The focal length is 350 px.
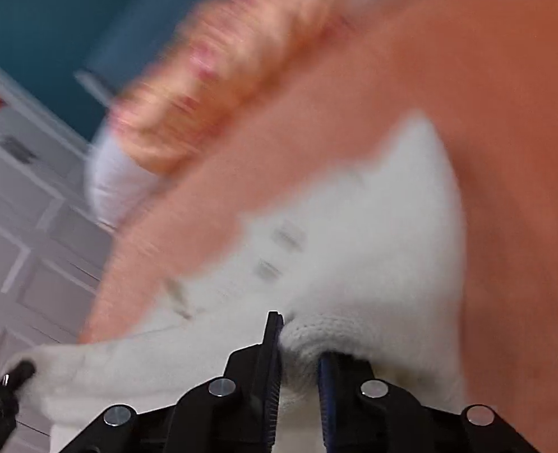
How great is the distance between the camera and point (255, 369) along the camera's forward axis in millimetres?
88

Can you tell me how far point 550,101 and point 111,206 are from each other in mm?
1111

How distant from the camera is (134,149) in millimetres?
867

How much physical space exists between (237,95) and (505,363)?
0.720 meters

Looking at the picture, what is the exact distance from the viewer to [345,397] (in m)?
0.077

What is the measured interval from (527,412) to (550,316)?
47mm

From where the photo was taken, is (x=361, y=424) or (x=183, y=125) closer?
(x=361, y=424)

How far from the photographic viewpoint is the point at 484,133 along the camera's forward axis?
22.1cm

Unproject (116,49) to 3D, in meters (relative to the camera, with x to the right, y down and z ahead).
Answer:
(-0.865, -0.929, 1.513)

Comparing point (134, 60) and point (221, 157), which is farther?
point (134, 60)

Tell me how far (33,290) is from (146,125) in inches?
38.22

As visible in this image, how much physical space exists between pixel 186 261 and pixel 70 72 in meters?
1.815

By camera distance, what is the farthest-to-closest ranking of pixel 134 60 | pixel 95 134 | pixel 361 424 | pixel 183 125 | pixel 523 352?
pixel 95 134, pixel 134 60, pixel 183 125, pixel 523 352, pixel 361 424

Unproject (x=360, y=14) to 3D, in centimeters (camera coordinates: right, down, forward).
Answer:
(14.6, -39.5, 54.4)

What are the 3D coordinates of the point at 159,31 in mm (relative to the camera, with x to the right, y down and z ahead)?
(-598, -959, 1443)

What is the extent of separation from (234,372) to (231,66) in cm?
70.6

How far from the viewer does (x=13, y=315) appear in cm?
107.8

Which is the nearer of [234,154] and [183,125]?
[234,154]

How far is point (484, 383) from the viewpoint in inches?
5.18

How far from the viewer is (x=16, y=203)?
4.343 ft

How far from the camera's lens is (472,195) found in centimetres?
20.3

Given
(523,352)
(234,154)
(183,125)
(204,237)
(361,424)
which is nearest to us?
(361,424)

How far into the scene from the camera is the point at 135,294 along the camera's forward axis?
652 mm
